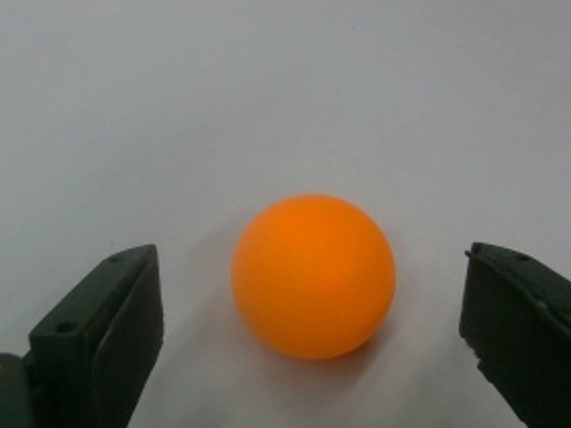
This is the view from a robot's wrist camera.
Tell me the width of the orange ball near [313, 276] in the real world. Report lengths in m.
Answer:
Approximately 0.037 m.
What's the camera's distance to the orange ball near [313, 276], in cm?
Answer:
The depth is 9.3 cm.
